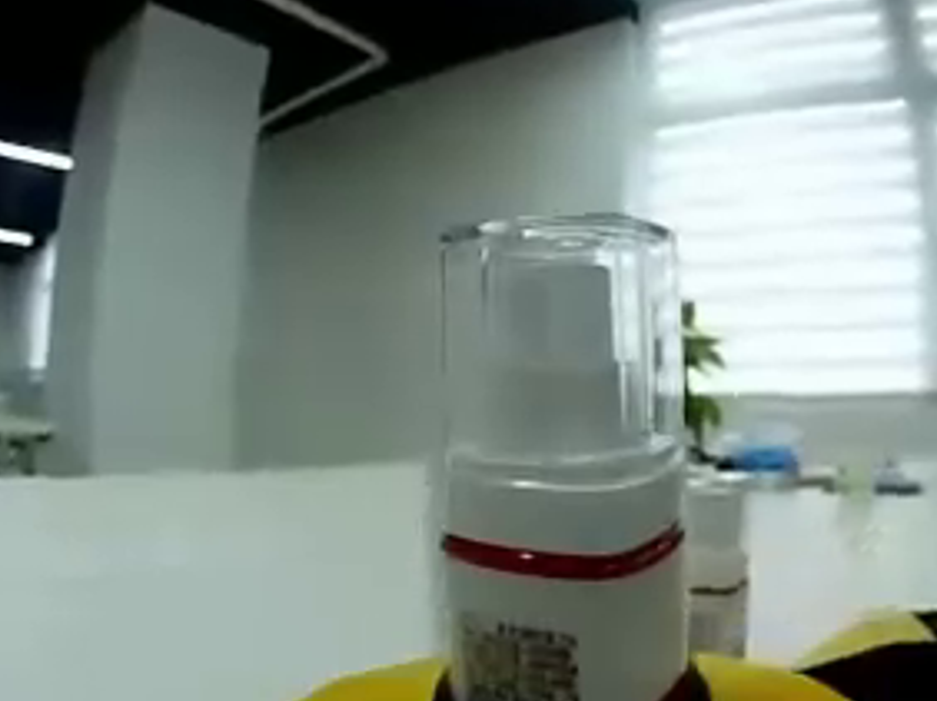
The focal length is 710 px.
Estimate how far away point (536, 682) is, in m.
0.079
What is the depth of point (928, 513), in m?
0.830
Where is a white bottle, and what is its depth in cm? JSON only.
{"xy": [559, 546], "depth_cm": 7.7}
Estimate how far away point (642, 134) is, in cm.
273.7
